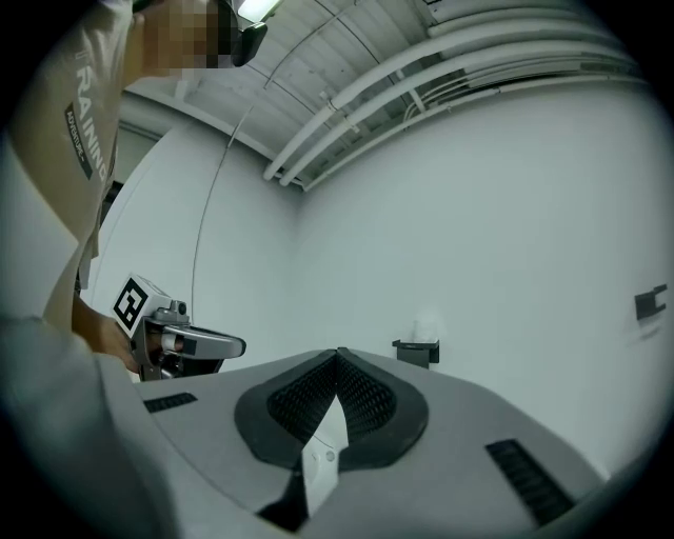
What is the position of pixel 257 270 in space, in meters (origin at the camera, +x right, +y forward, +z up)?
(-0.651, 1.205, -0.016)

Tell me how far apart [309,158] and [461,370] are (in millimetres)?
1692

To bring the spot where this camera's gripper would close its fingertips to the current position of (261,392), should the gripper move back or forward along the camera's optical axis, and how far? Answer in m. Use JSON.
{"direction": "back", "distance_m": 0.057}

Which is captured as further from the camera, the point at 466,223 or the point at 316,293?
the point at 316,293

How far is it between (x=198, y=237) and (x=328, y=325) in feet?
3.599

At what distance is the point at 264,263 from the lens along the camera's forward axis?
1.262 metres

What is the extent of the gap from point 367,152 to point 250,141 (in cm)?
108.7

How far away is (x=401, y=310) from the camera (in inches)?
27.33

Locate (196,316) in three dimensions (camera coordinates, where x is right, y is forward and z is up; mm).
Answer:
(-920, 808, -314)

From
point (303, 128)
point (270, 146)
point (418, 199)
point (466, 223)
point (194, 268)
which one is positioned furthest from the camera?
point (270, 146)

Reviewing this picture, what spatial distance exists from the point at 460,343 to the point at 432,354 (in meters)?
0.119

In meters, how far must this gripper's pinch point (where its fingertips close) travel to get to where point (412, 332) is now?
0.661

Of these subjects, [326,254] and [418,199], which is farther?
[326,254]

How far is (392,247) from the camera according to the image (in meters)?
0.815

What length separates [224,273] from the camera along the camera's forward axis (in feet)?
3.316

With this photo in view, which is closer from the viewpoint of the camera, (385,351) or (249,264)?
(385,351)

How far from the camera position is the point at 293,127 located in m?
1.196

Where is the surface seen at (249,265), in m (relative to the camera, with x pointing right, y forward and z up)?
(-0.701, 1.158, 0.017)

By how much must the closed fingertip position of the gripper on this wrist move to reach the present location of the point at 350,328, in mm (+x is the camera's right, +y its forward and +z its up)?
(74, 745, -287)

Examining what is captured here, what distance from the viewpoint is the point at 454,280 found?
57.3 centimetres

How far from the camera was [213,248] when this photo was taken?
0.977m

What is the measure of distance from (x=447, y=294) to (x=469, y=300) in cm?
9.3

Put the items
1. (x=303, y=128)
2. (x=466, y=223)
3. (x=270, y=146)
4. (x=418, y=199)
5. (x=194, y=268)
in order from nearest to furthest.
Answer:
1. (x=466, y=223)
2. (x=418, y=199)
3. (x=194, y=268)
4. (x=303, y=128)
5. (x=270, y=146)

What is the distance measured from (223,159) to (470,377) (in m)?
2.200

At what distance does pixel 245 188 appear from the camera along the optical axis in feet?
4.082

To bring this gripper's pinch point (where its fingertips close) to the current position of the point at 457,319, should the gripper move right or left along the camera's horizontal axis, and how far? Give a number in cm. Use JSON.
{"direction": "right", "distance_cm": 47.8}

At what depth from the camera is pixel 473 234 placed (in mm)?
555
